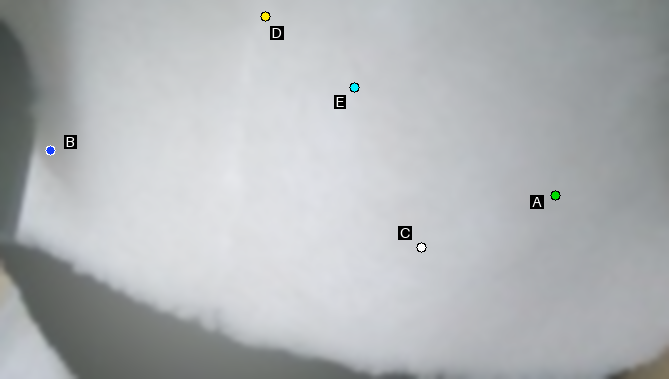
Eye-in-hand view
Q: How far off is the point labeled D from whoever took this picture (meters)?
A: 0.084
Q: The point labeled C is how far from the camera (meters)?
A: 0.083
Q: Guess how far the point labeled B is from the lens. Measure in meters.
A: 0.091
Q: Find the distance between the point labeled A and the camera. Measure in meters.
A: 0.077
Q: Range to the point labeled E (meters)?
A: 0.083
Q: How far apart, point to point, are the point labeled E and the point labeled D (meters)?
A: 0.011
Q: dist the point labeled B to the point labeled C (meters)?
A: 0.041
